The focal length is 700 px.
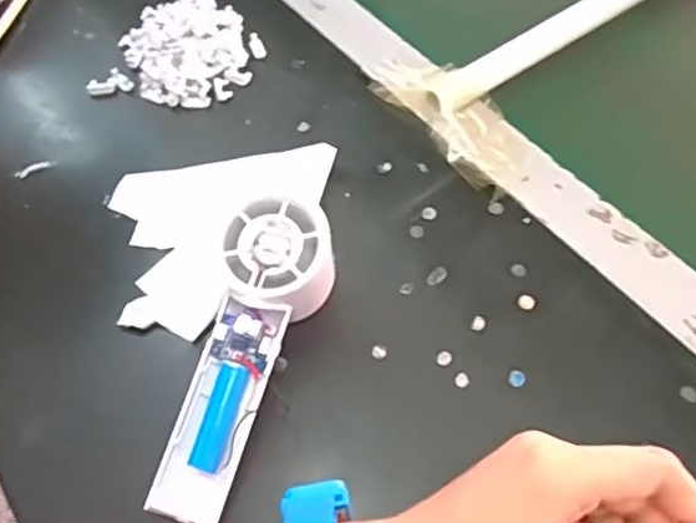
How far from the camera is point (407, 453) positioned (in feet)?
1.095

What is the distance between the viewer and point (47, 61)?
0.483m

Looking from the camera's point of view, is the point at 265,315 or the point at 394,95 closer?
the point at 265,315

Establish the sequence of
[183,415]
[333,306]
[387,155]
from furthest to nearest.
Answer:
[387,155] → [333,306] → [183,415]

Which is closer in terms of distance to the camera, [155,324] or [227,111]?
[155,324]

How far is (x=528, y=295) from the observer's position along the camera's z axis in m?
0.372

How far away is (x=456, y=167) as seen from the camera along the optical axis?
0.415 metres

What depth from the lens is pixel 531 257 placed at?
1.261 ft

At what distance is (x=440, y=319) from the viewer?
1.213 ft

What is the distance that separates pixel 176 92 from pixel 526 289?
255mm

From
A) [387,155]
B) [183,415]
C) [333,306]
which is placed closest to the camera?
[183,415]

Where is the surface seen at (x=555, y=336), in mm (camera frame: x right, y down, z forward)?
(105, 38, 360)

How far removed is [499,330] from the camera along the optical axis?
1.195 ft

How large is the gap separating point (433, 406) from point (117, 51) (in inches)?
12.84

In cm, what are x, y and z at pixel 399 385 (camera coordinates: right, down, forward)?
(2.5, 6.2, 35.2)

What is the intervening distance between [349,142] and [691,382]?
22.8 centimetres

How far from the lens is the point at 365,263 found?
38.3 cm

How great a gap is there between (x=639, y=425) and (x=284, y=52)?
1.026 feet

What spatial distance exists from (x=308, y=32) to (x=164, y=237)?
0.183 metres

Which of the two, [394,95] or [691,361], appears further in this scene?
[394,95]

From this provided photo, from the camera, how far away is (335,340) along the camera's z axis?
0.362 meters

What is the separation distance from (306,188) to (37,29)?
0.262m

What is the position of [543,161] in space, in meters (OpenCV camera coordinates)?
(0.116, -0.060, 0.416)
